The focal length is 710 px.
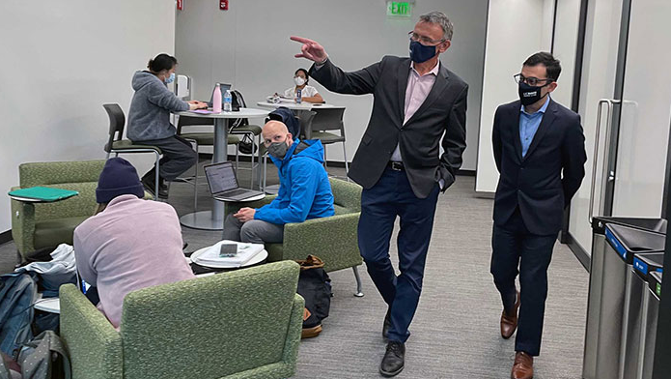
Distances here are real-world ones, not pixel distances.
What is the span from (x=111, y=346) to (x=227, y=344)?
0.42 meters

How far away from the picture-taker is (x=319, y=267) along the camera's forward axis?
3.92m

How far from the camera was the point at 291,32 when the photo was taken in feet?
34.2

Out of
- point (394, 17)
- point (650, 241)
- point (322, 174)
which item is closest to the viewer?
point (650, 241)

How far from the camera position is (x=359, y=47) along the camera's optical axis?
10.3 metres

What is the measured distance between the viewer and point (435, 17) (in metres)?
3.30

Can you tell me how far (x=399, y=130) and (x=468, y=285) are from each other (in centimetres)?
200

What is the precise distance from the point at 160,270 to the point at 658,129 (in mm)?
2934

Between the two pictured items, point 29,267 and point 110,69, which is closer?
point 29,267

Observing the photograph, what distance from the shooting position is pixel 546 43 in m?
7.58

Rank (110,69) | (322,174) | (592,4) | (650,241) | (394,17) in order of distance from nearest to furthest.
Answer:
(650,241) < (322,174) < (592,4) < (110,69) < (394,17)

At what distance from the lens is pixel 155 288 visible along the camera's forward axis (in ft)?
7.13

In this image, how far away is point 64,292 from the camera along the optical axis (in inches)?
98.1

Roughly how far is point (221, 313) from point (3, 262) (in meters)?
3.29

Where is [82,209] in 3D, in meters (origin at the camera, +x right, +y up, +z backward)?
(-1.73, -0.14, -4.82)

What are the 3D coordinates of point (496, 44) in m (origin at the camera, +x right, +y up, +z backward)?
(1.82, 1.62, -7.94)

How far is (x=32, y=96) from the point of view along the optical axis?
5753 millimetres

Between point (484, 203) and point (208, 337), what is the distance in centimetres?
628

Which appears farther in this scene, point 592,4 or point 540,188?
point 592,4

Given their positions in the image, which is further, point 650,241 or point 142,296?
point 650,241

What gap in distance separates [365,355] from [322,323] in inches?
19.5

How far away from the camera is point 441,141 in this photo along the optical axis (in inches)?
147

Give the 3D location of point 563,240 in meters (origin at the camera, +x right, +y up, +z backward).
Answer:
(2.06, -0.46, -6.38)
